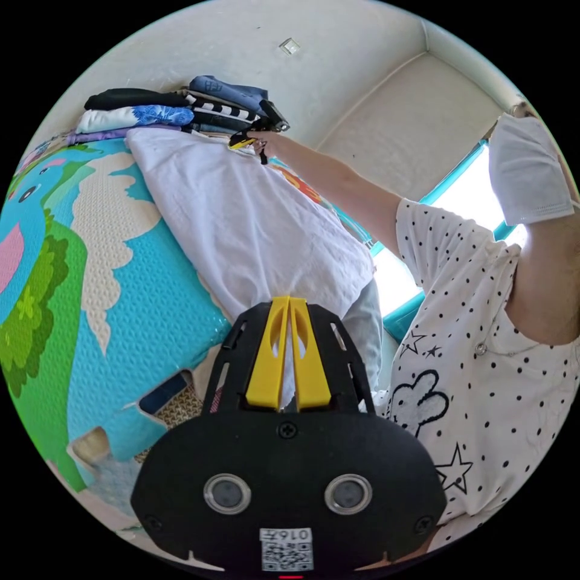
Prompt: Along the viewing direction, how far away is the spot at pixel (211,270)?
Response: 14.3 centimeters

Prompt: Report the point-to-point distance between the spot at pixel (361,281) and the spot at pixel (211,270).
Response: 29.4 centimeters

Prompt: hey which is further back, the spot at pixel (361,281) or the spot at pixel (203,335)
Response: the spot at pixel (361,281)

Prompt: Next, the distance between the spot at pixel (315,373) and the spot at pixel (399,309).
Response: 216.8 centimeters

